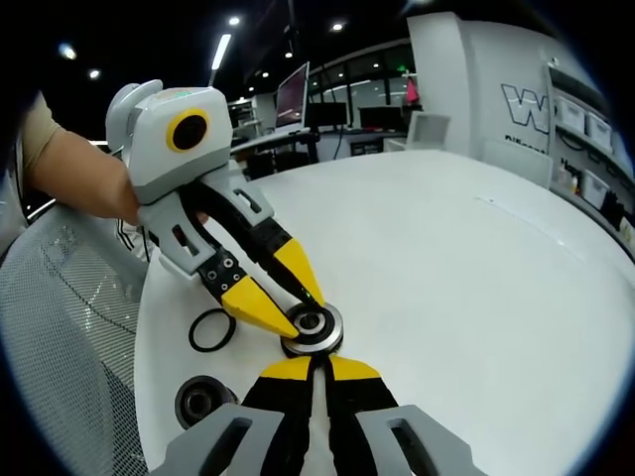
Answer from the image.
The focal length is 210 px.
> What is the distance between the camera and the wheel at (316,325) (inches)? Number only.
4.9
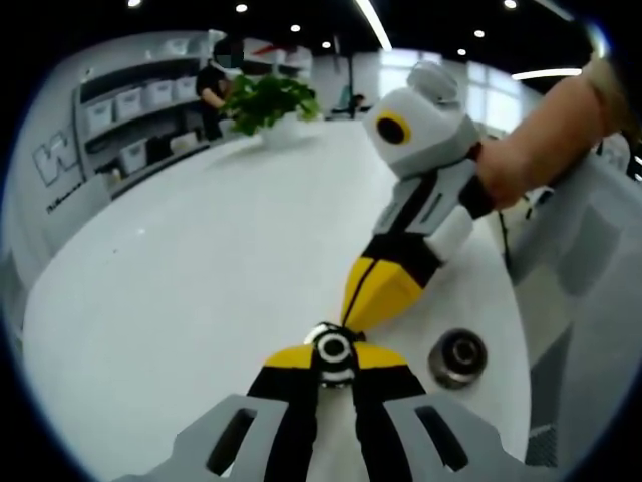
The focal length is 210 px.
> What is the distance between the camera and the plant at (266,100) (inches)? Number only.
21.4
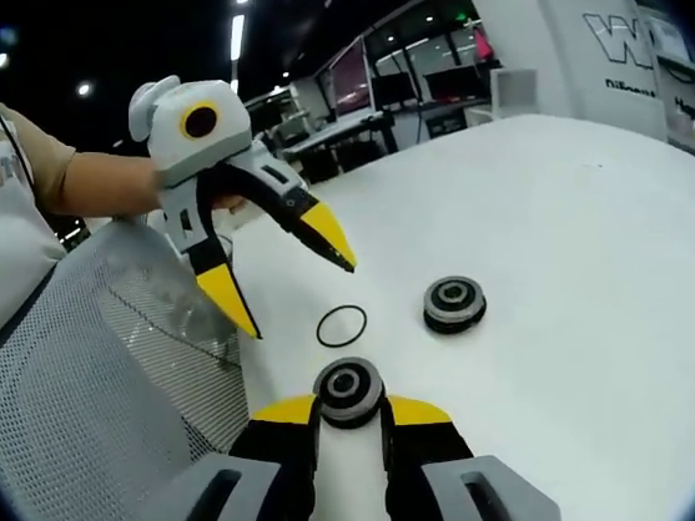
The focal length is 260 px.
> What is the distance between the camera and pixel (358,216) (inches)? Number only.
14.6
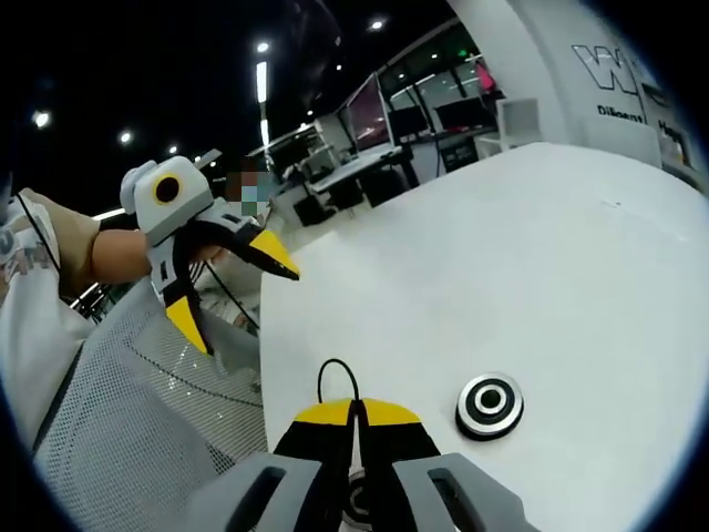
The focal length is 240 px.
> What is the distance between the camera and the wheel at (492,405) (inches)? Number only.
4.1
